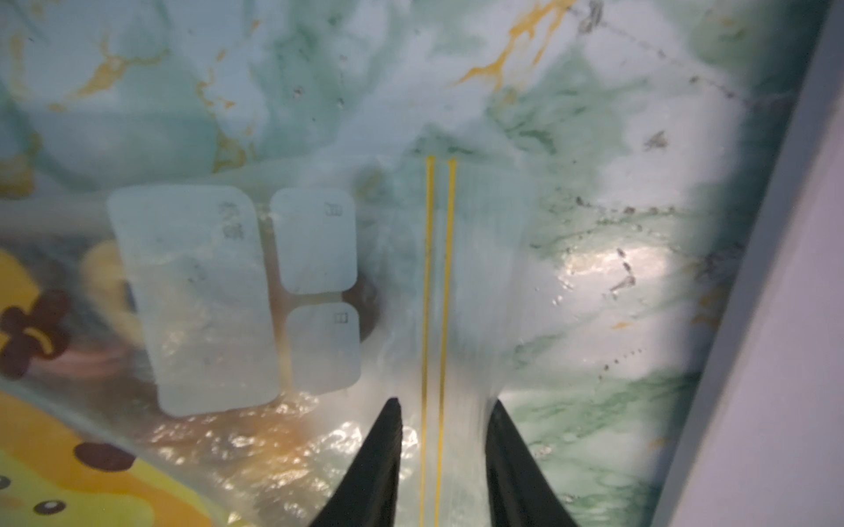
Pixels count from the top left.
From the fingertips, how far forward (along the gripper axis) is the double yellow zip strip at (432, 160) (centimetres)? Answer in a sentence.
The forward distance from the fingertips along the tool axis to the double yellow zip strip at (432, 160) is 1.3 centimetres.

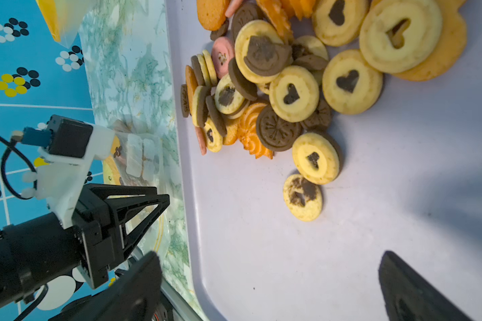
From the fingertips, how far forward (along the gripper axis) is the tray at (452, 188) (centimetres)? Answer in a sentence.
The forward distance from the fingertips along the tool axis to the tray at (452, 188) is 2.0 centimetres.

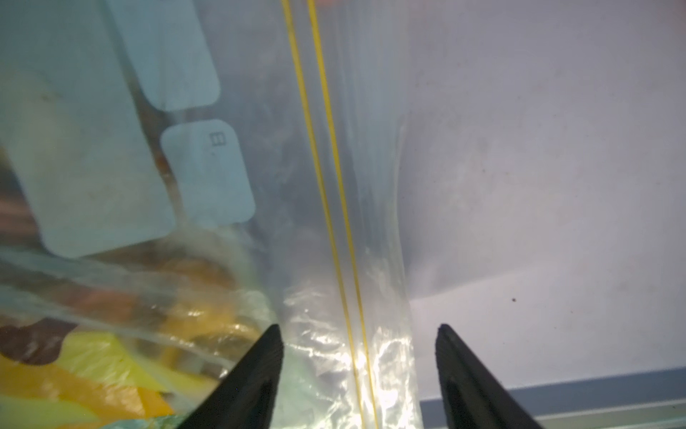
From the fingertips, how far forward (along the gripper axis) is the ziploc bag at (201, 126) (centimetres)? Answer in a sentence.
The forward distance from the fingertips along the tool axis to the ziploc bag at (201, 126) is 2.0 centimetres.

